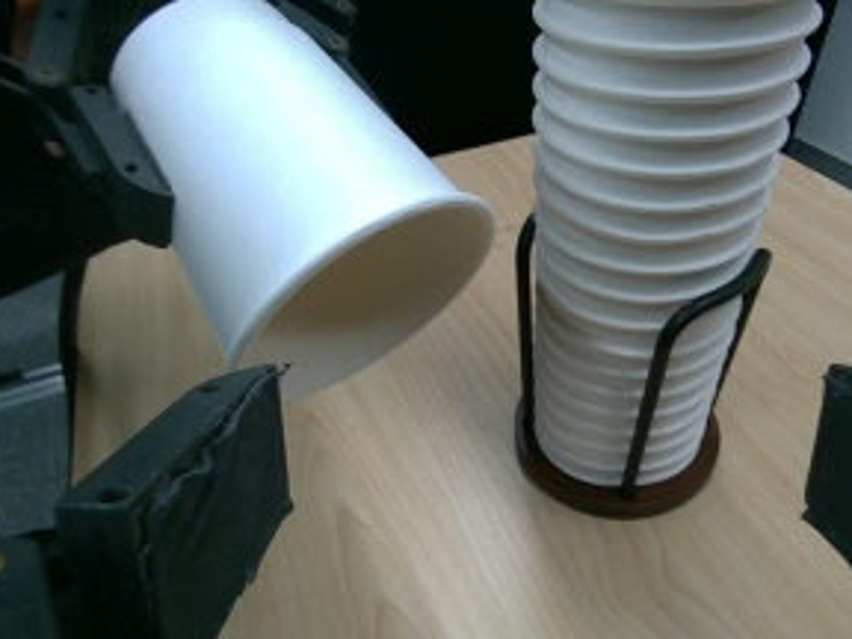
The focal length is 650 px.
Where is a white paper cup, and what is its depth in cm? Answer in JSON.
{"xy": [332, 241], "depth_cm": 13.6}
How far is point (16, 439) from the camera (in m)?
1.157
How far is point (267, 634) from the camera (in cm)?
27.2
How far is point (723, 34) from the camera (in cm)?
17.4
